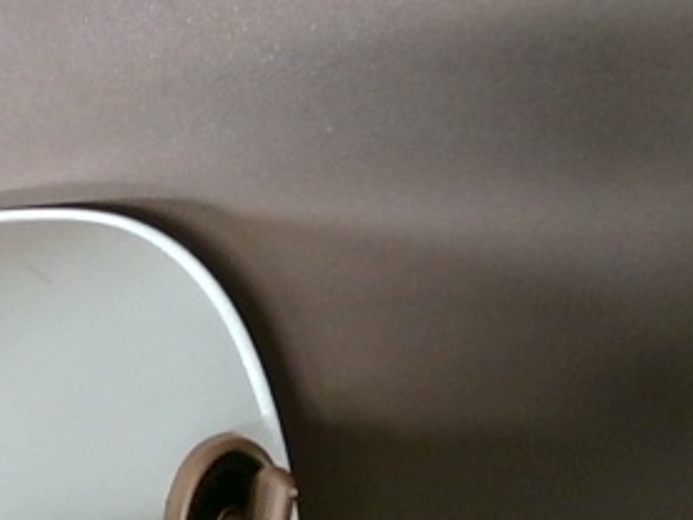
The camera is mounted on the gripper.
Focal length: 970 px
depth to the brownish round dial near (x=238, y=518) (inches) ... 7.8
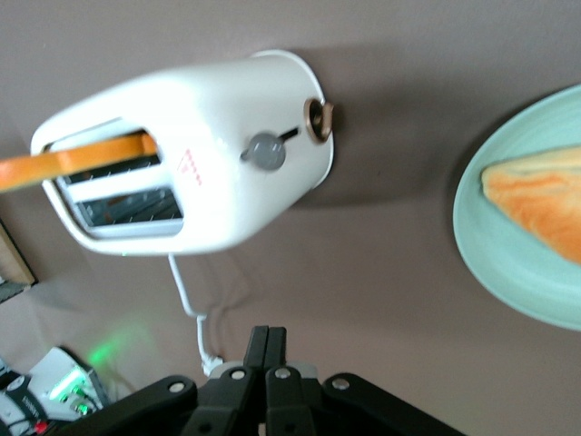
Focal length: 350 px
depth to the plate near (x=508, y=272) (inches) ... 12.2
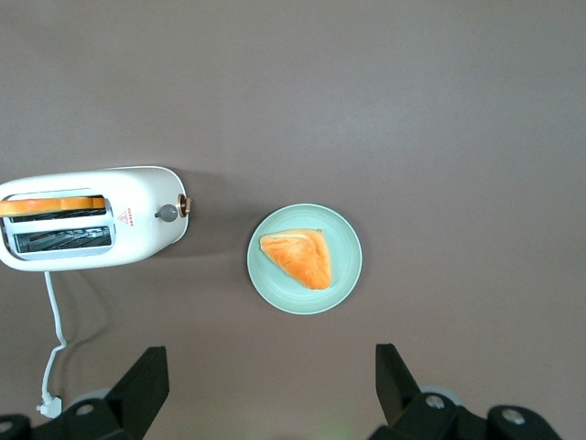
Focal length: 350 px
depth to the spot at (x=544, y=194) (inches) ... 24.5
